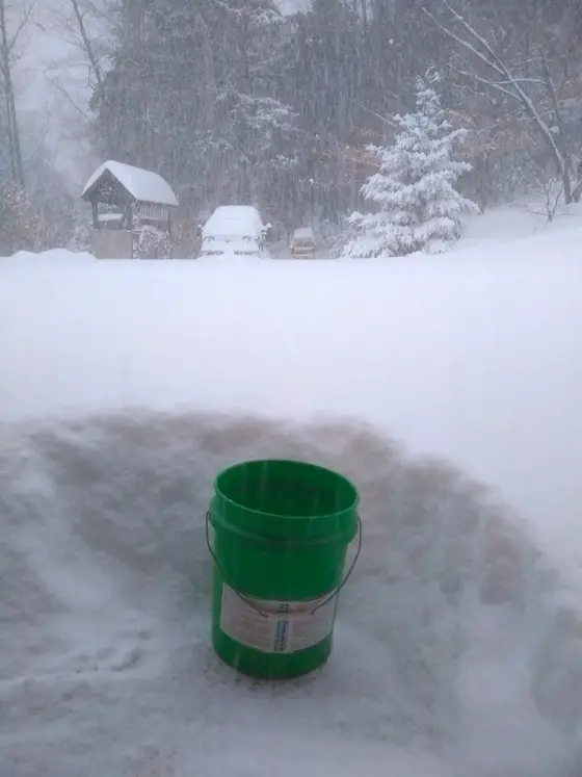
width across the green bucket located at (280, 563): 0.28 m
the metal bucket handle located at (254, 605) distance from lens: 1.70 m
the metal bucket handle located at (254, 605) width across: 0.29 m
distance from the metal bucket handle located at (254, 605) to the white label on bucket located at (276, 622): 0.06 m
